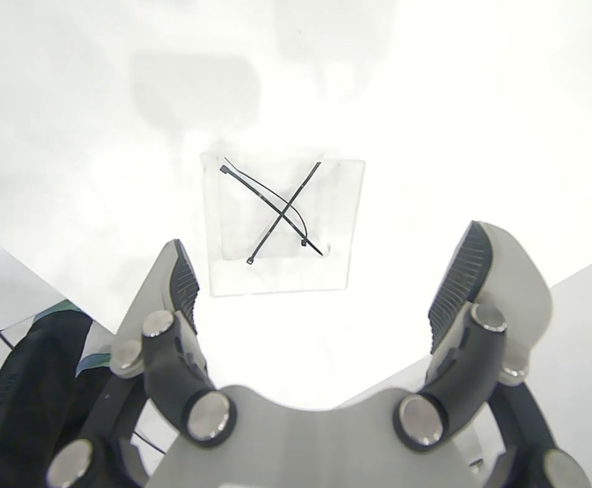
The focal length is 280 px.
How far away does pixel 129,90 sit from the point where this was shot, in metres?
0.165 metres
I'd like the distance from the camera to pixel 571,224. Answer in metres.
0.248 metres
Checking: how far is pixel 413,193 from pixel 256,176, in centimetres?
12.6 centimetres
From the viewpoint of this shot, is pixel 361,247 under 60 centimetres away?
yes
